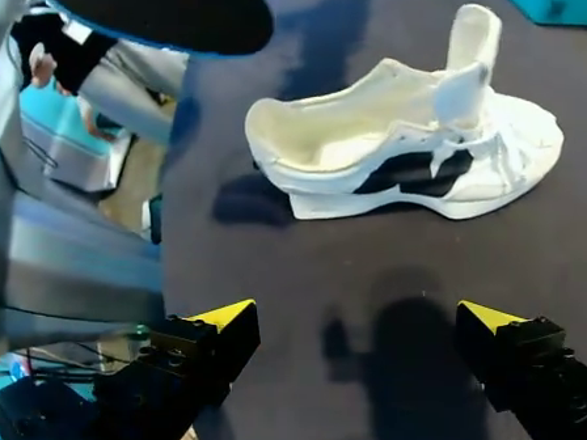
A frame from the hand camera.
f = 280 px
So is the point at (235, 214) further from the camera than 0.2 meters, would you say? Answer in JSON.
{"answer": true}
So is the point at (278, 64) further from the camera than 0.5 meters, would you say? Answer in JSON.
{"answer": false}
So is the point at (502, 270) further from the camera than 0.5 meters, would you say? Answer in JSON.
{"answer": false}
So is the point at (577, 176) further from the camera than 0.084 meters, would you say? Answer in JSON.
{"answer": true}
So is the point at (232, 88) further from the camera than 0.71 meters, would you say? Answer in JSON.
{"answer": false}
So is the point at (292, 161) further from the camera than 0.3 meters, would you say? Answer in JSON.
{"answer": false}
